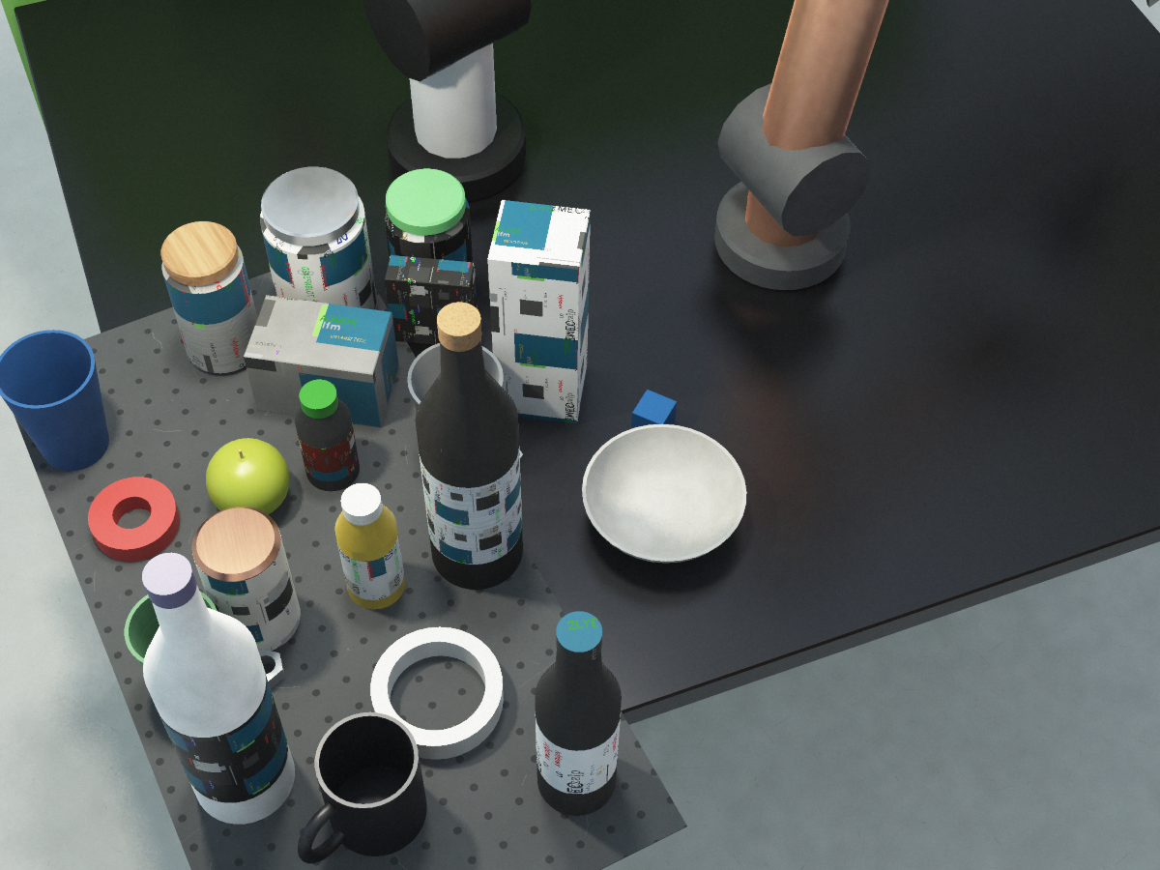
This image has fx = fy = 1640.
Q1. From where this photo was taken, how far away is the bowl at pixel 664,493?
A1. 1.39 meters

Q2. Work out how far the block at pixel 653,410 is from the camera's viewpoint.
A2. 1.41 meters

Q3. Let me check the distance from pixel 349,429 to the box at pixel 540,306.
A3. 0.19 meters

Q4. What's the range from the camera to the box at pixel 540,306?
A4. 1.32 meters

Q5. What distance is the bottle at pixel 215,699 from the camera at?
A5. 1.07 meters

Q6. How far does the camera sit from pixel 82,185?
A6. 1.60 meters

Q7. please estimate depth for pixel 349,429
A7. 1.35 meters

